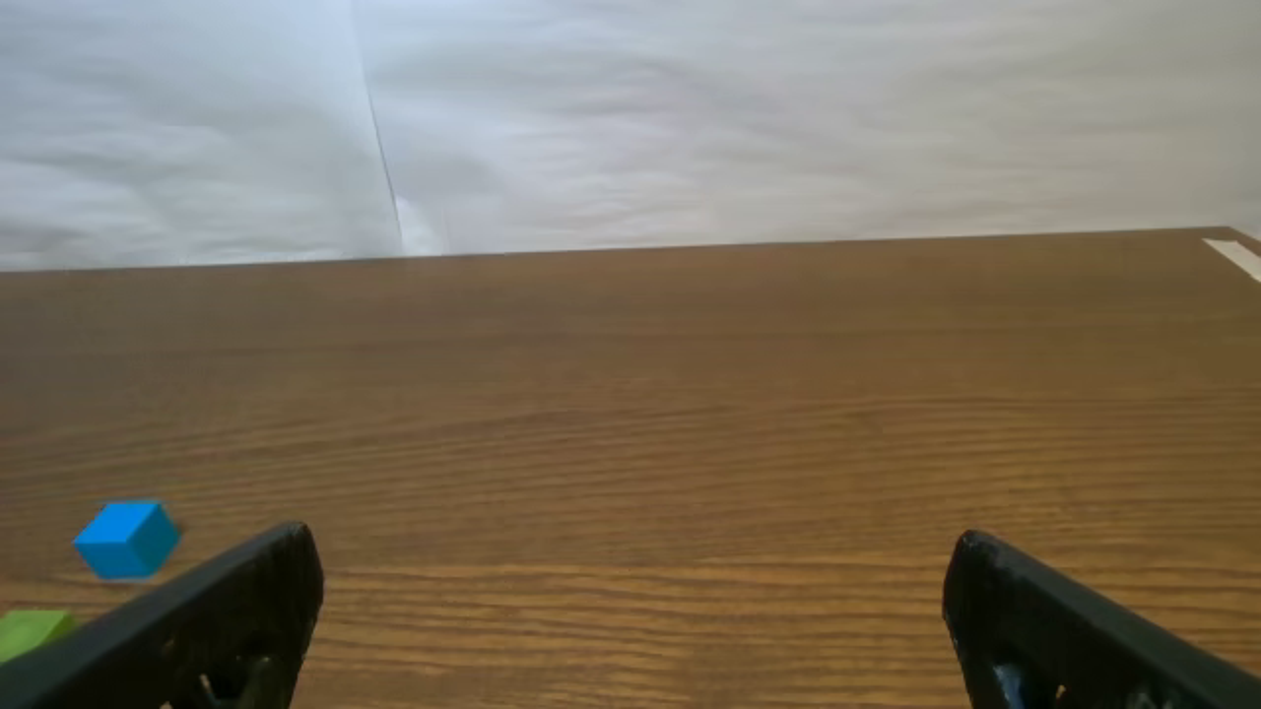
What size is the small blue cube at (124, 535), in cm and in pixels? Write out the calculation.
Physical size: about 4.1 cm
Edges: (100, 511), (158, 568)
Apparent size = sqrt((158 - 100)^2 + (568 - 511)^2) = 81 px
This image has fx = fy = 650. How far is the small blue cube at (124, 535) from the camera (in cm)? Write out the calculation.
Depth = focal length * physical size / apparent size = 650 * 4.1 / 81 = 32.9 cm
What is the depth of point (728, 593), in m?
0.292
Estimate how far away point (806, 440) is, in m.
0.380
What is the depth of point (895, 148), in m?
0.578
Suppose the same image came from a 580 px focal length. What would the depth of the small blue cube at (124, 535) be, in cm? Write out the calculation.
Depth = focal length * physical size / apparent size = 580 * 4.1 / 81 = 29.4 cm
